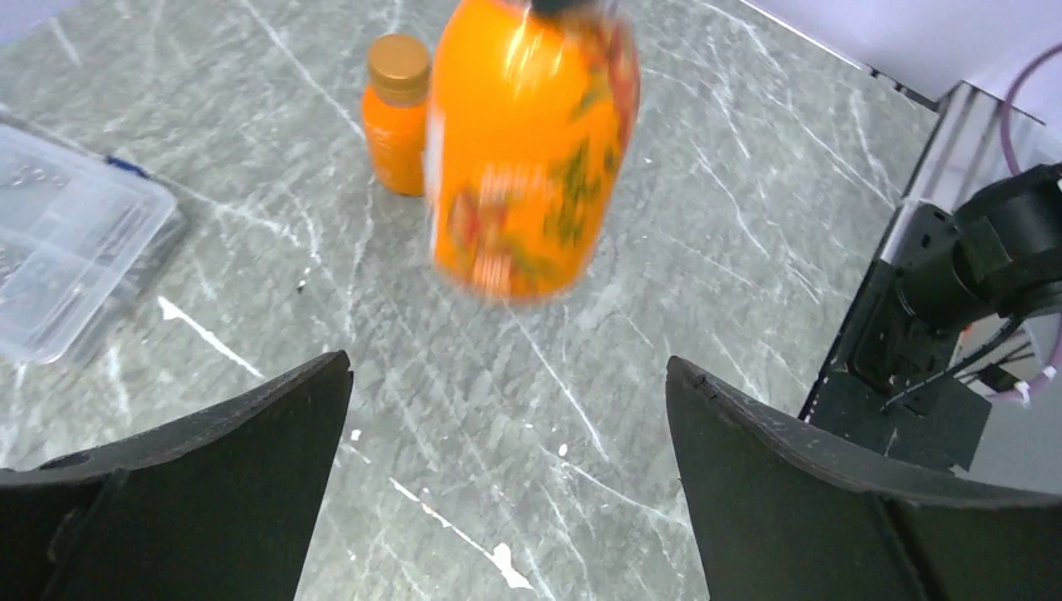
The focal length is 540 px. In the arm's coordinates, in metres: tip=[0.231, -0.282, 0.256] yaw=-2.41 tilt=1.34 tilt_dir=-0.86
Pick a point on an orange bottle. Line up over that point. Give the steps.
Orange bottle: at (532, 100)
Spot straight below the gripper: (478, 482)
Error right in the picture ≈ 0.003 m
Error up in the picture ≈ 0.066 m
Picture right, in the arm's axes = (cos(yaw), sin(yaw)) = (cos(-2.41), sin(-2.41)) = (-0.744, -0.668)
Picture up, in the arm's axes = (-sin(yaw), cos(yaw)) = (0.668, -0.744)
Move = error right × picture right + error up × picture up = 0.003 × (-0.744, -0.668) + 0.066 × (0.668, -0.744) = (0.042, -0.051) m
New position = tip + move = (0.231, -0.282) + (0.042, -0.051) = (0.273, -0.333) m
Distance to move = √(0.042² + (-0.051)²) = 0.066 m
Already lined up (within 0.02 m)? 0.066 ≥ 0.02, so no
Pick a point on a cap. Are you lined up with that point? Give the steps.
Cap: at (400, 59)
Spot straight below the gripper: (478, 482)
Error right in the picture ≈ -0.067 m
Error up in the picture ≈ 0.239 m
Picture right, in the arm's axes = (cos(yaw), sin(yaw)) = (cos(-2.41), sin(-2.41)) = (-0.744, -0.668)
Picture up, in the arm's axes = (-sin(yaw), cos(yaw)) = (0.668, -0.744)
Move = error right × picture right + error up × picture up = -0.067 × (-0.744, -0.668) + 0.239 × (0.668, -0.744) = (0.210, -0.133) m
New position = tip + move = (0.231, -0.282) + (0.210, -0.133) = (0.441, -0.415) m
Distance to move = √(0.210² + (-0.133)²) = 0.249 m
Lined up (within 0.02 m)? 0.249 ≥ 0.02, so no
